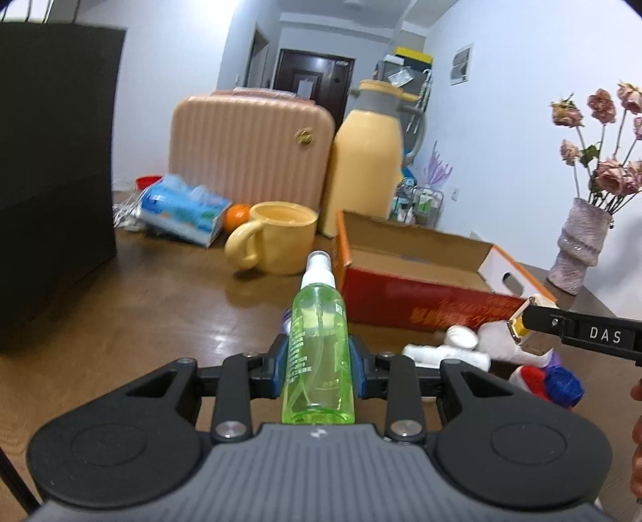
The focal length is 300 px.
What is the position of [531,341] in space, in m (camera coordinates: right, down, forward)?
(0.168, 0.058, 0.190)

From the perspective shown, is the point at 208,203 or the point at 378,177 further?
the point at 378,177

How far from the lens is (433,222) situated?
212.2 cm

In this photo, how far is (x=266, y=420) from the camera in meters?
0.210

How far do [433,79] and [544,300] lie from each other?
10.164 ft

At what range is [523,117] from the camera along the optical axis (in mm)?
1089

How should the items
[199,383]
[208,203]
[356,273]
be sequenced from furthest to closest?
[208,203], [356,273], [199,383]

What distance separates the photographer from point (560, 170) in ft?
2.809

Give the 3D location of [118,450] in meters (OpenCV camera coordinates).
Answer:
(-0.042, 0.038, 0.043)

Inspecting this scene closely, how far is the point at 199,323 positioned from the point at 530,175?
1.412 metres

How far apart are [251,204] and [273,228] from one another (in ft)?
0.602

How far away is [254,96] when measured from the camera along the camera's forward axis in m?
0.507

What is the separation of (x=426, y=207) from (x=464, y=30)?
1637mm

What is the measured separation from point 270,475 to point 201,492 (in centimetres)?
1.3

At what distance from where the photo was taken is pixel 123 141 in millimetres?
2382

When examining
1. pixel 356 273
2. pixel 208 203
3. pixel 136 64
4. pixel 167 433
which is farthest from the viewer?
pixel 136 64

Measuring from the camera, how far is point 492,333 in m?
0.298

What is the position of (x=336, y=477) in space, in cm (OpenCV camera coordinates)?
(0.3, 3.8, 4.5)

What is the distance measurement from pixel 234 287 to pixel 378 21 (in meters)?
4.521

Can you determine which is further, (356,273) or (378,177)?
(378,177)

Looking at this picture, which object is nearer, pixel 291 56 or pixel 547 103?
pixel 547 103

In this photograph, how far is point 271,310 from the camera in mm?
338

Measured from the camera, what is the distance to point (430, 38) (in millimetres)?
2530
